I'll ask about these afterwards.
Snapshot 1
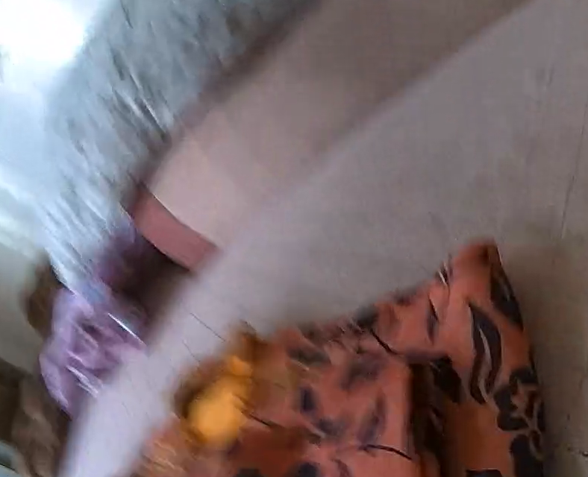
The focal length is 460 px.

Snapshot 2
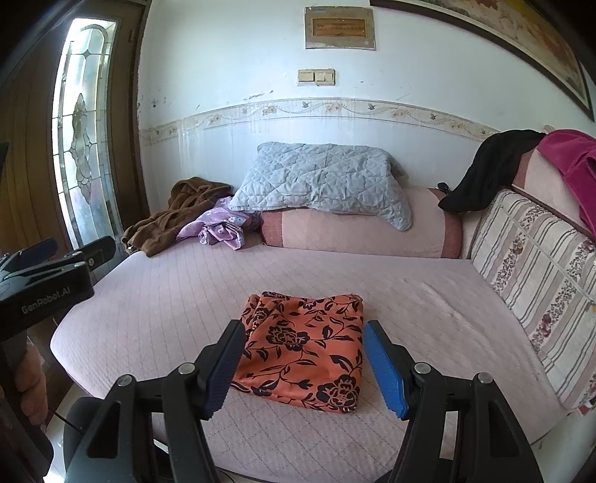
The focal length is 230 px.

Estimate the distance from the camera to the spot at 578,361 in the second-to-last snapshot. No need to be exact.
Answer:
6 inches
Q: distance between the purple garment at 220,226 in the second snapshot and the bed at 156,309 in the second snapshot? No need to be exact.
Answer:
15 inches
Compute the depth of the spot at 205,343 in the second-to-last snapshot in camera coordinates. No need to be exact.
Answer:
18 inches
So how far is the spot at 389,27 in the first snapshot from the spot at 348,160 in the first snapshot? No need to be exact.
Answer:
7 inches
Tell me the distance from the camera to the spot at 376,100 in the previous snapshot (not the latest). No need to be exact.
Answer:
20 inches
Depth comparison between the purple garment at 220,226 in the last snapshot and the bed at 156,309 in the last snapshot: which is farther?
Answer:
the purple garment
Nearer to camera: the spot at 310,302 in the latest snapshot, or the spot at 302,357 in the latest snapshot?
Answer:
the spot at 302,357 in the latest snapshot
